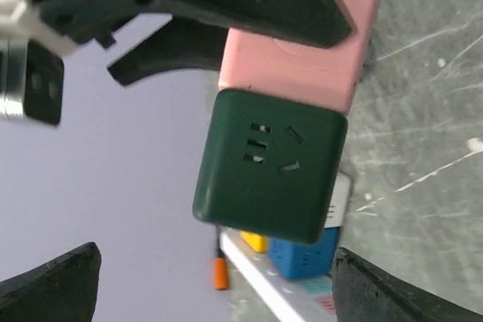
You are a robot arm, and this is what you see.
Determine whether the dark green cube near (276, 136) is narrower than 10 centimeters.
Yes.
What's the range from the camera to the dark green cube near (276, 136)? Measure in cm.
16.1 centimeters.
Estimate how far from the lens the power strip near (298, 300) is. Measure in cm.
41.2 centimeters.
